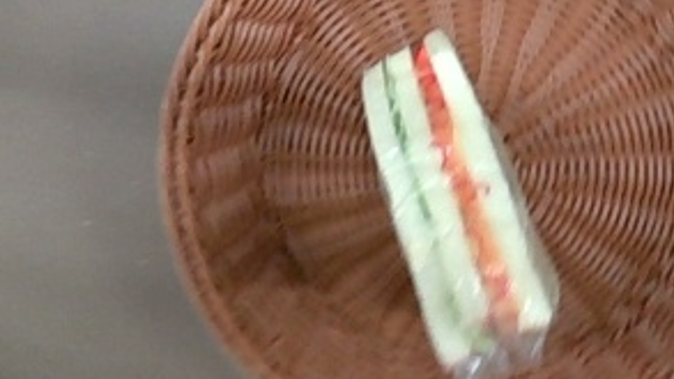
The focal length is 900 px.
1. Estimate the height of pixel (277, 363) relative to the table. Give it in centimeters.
4.8
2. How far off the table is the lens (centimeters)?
45.0
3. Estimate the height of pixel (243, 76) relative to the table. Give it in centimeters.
2.9
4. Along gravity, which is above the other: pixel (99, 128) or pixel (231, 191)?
pixel (231, 191)
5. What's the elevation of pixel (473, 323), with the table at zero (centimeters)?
12.7
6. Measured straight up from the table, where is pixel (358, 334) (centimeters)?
1.8
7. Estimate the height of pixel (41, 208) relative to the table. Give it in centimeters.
0.0
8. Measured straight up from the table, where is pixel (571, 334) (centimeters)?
1.5
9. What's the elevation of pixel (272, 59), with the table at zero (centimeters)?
1.7
